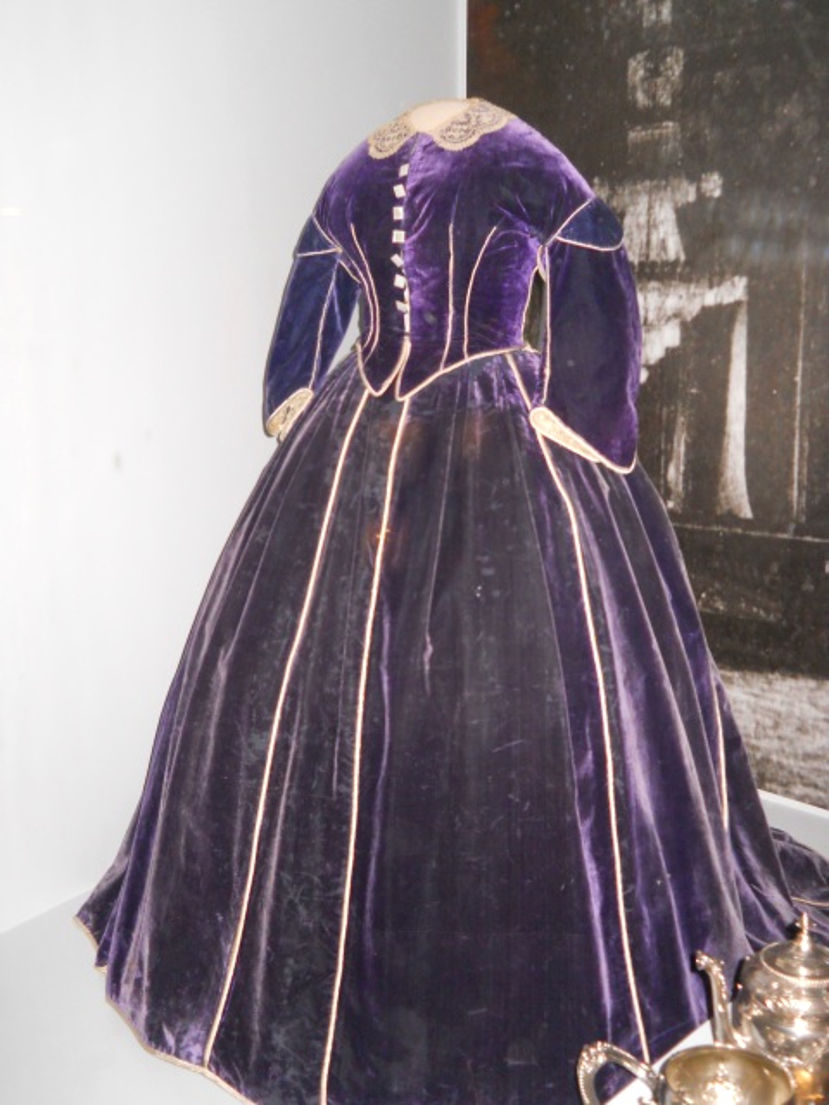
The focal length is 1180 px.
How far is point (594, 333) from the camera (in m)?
1.633
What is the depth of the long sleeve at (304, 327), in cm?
192.0
